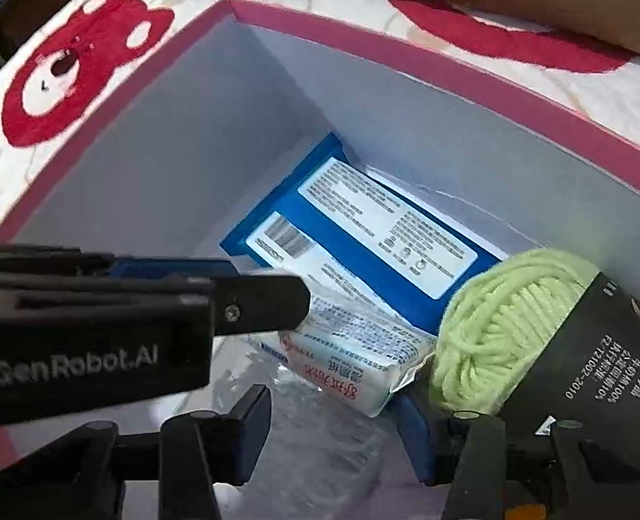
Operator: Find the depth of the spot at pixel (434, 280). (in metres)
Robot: Looks like 0.197 metres.
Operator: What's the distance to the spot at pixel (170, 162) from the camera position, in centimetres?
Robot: Approximately 23.1 centimetres.
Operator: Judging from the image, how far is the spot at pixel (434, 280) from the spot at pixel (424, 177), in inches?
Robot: Straight line: 1.9 inches.
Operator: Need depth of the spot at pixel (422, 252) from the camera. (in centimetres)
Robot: 20.5 centimetres or so.
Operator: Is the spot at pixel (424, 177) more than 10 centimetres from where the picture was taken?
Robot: yep
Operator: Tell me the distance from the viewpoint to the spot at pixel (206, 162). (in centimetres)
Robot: Depth: 24.8 centimetres.
